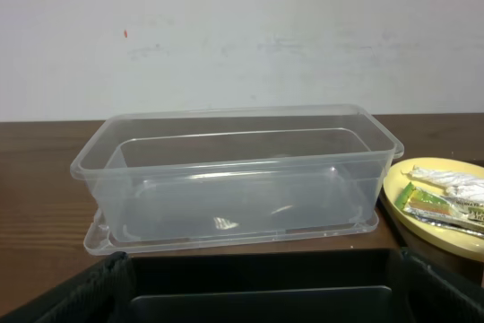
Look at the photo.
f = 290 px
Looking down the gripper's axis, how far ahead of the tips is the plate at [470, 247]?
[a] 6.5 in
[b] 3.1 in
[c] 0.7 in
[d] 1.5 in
[a] 6.5 in
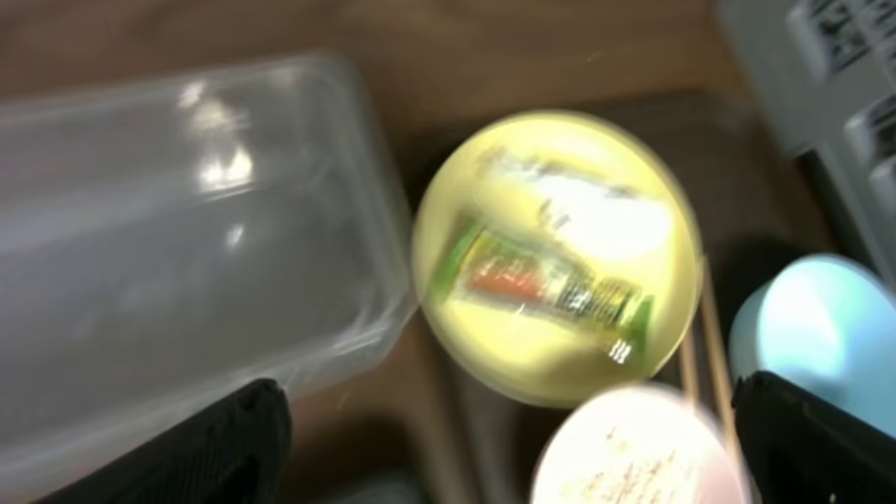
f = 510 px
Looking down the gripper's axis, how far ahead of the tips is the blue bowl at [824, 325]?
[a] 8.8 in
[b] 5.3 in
[a] 8.8 in
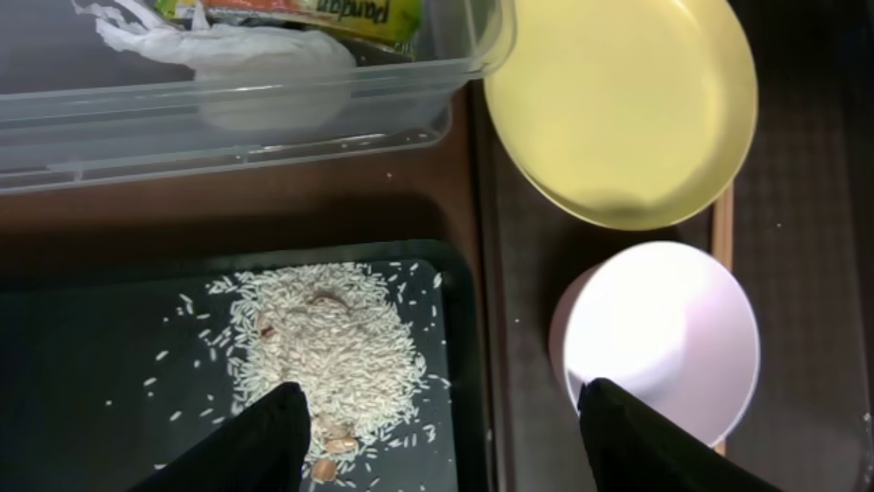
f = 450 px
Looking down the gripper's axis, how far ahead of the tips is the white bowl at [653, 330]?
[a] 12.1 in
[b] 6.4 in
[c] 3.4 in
[b] 6.4 in
